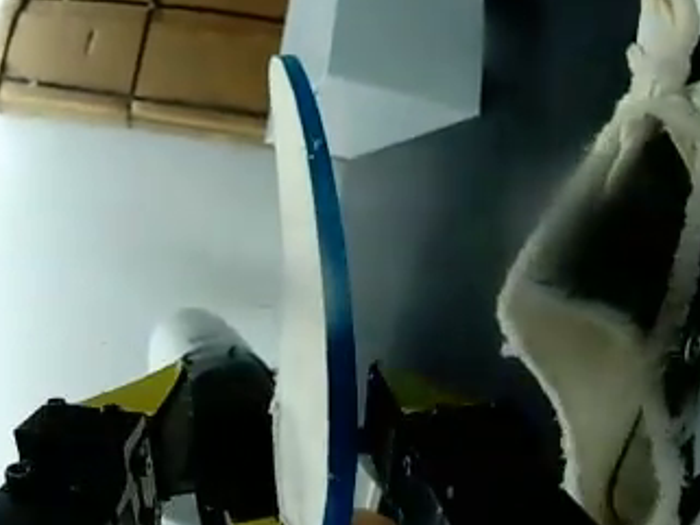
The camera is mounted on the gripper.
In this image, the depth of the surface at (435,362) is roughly 40.3 cm.
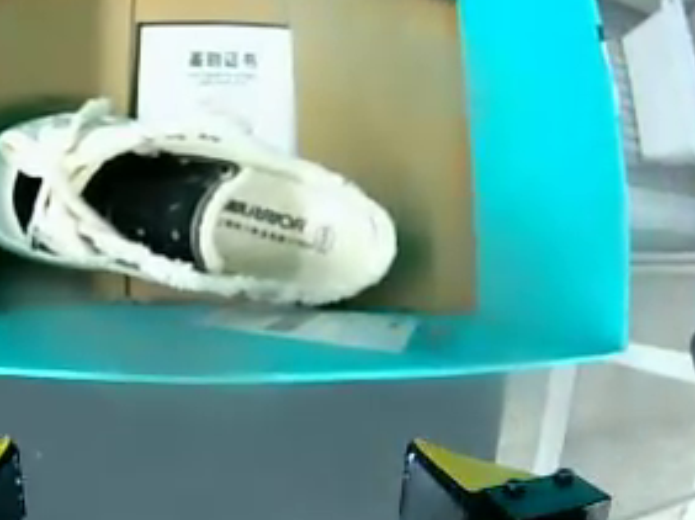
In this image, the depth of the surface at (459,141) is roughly 37.8 cm.
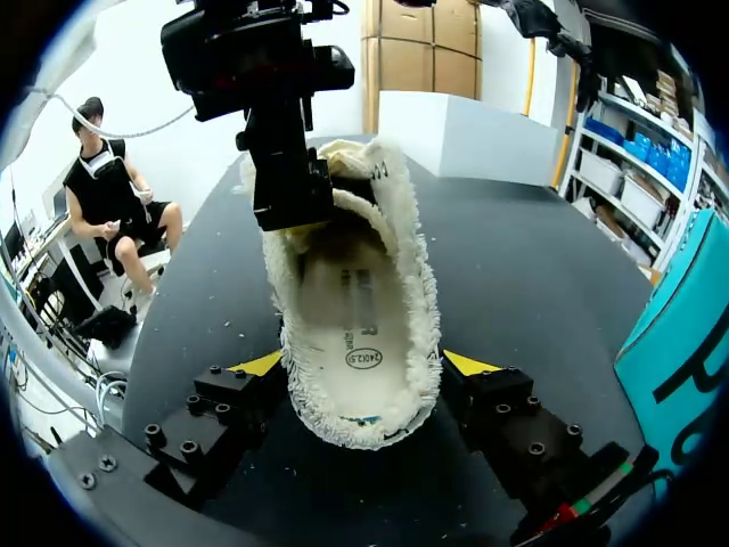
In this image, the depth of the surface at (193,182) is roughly 129.7 cm.
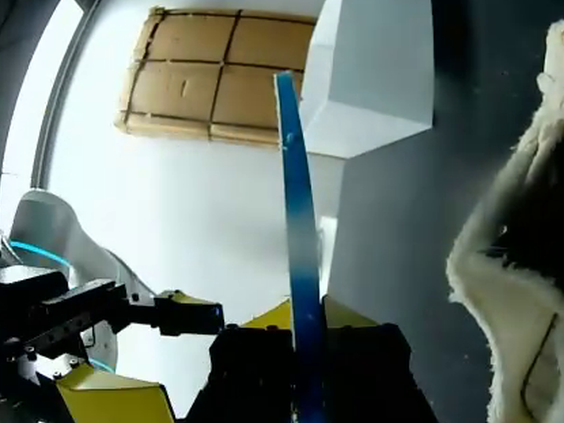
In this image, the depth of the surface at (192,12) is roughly 138.8 cm.
